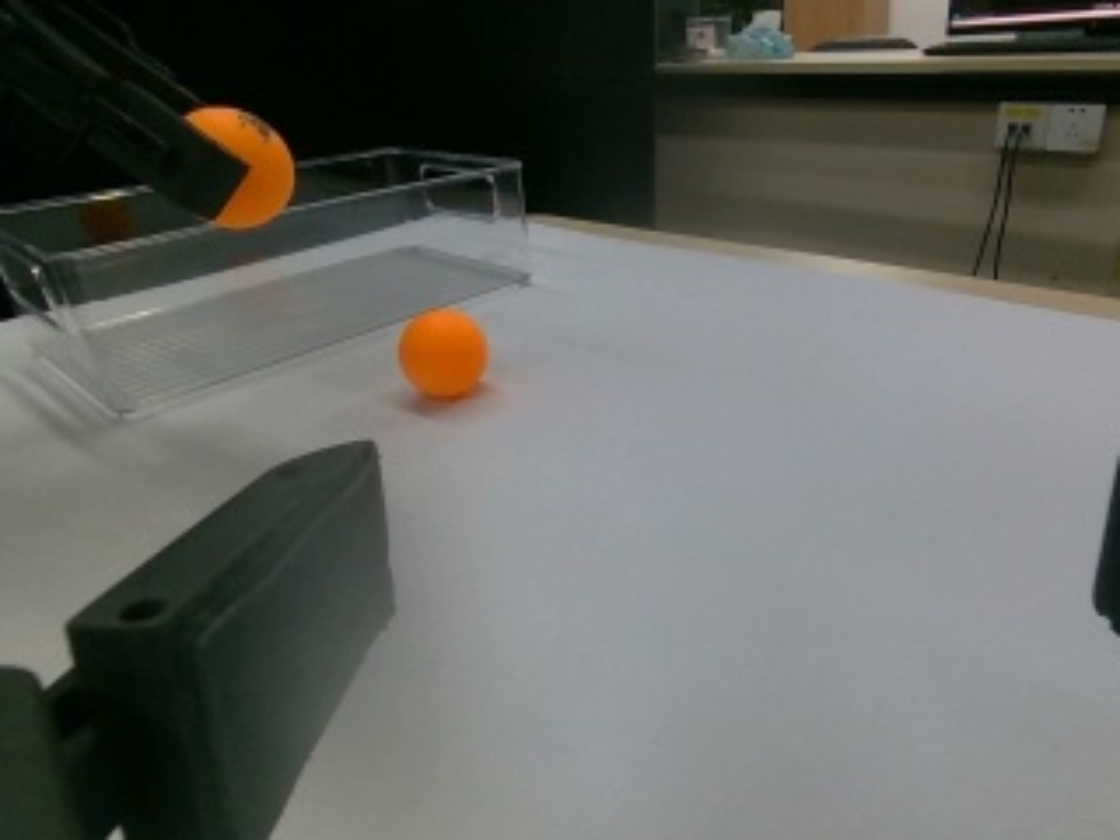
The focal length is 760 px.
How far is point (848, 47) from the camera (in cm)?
183.0
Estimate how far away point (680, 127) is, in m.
1.87
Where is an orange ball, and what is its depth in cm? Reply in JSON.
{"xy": [236, 131], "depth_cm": 25.2}
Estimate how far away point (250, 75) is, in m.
0.82
